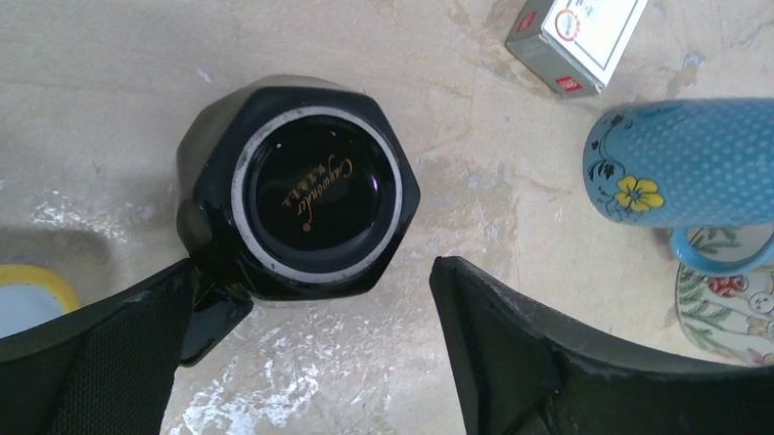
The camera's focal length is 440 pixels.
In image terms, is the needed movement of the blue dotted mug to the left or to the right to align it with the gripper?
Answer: Left
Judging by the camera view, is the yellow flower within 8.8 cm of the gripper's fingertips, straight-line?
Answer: Nope
